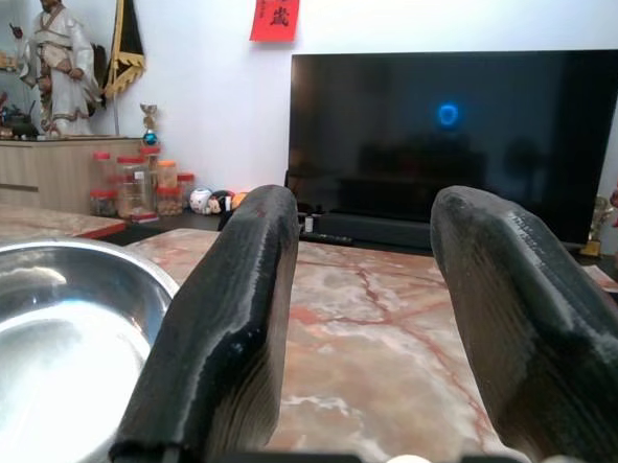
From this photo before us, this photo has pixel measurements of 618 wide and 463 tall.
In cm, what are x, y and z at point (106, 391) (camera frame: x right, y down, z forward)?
(-11.9, 9.4, 24.7)

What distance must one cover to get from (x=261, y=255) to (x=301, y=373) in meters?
0.376

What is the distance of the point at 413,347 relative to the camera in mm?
474

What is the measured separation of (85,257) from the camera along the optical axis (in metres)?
0.279

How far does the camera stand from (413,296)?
24.43 inches

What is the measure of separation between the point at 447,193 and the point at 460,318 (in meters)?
0.026

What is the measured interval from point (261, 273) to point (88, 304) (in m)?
0.259

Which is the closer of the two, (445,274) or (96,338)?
(445,274)

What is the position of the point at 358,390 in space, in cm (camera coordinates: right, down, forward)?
(4.5, 14.7, 39.2)

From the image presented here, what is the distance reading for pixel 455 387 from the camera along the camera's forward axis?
0.402 metres

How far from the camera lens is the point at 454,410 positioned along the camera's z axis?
1.211 feet

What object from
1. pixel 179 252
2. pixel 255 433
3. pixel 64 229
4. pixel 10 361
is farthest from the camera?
pixel 64 229

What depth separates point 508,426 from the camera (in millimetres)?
68

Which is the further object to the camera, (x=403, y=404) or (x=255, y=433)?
(x=403, y=404)

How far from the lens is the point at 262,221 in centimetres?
7.3

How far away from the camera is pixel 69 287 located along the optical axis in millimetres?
277

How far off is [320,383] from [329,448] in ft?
0.277

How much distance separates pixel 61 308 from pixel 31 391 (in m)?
0.053

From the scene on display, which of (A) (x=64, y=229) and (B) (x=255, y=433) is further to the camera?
(A) (x=64, y=229)

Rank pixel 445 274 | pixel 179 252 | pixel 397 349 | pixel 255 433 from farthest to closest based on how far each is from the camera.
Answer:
pixel 179 252 → pixel 397 349 → pixel 445 274 → pixel 255 433

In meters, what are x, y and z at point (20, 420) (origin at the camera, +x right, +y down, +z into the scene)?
(-0.156, 0.103, 0.228)

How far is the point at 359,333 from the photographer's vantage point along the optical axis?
1.648 ft

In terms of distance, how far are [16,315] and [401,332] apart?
0.387m
